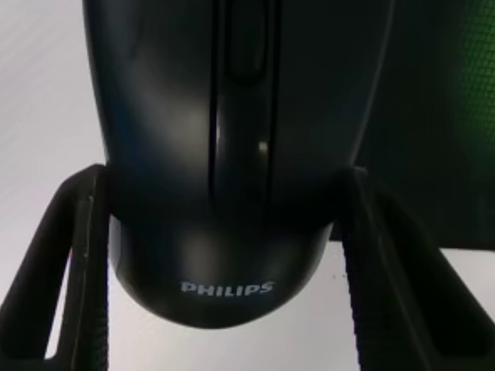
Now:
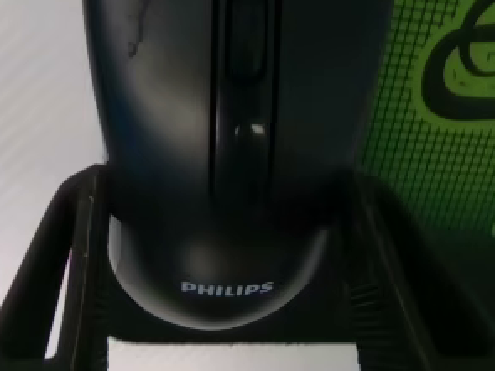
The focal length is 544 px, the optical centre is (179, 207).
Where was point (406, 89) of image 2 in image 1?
out of view
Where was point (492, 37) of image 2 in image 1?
out of view
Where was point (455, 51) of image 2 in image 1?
out of view
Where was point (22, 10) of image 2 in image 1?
out of view
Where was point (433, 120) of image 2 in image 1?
out of view
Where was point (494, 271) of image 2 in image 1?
out of view
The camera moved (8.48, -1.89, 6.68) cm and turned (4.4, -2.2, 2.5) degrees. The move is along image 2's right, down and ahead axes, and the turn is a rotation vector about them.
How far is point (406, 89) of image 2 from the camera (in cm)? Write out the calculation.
In image 1: out of view, so can't triangulate
Estimated depth ≈ 18.7 cm
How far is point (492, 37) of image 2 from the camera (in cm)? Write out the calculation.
In image 1: out of view, so can't triangulate
Estimated depth ≈ 18.3 cm
